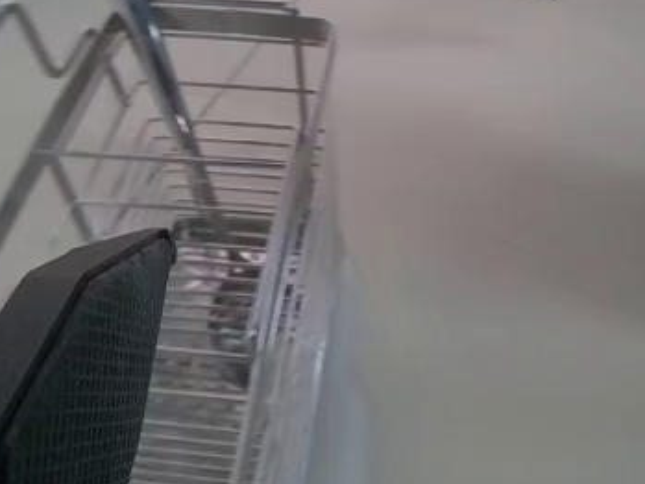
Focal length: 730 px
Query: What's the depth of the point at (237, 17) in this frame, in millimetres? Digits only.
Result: 246
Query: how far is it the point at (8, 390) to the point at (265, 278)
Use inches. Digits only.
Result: 4.5
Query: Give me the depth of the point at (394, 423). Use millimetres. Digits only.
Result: 298
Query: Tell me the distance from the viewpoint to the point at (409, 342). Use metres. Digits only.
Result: 0.321
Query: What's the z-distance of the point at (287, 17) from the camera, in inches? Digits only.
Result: 9.5
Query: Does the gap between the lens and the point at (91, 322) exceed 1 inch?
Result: Yes
